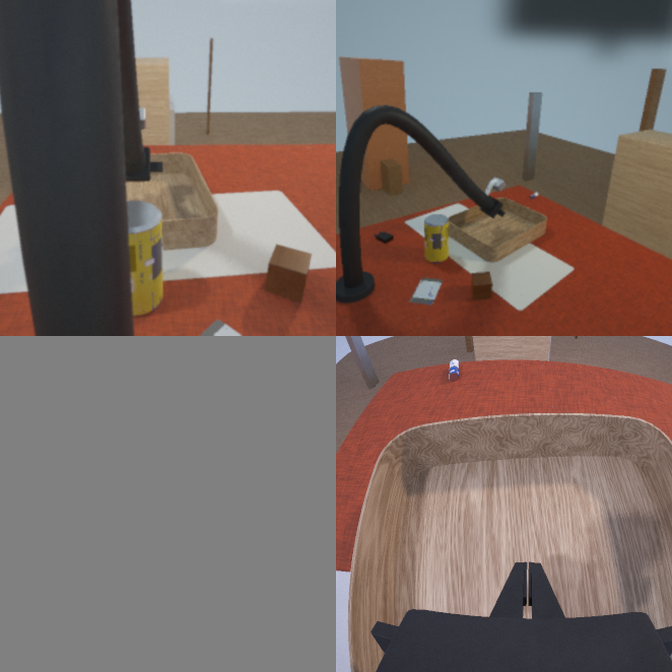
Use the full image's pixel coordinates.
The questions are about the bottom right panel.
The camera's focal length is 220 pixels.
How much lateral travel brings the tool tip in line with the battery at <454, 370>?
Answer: left: 4.1 in
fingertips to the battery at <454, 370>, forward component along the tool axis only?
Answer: 8.5 in
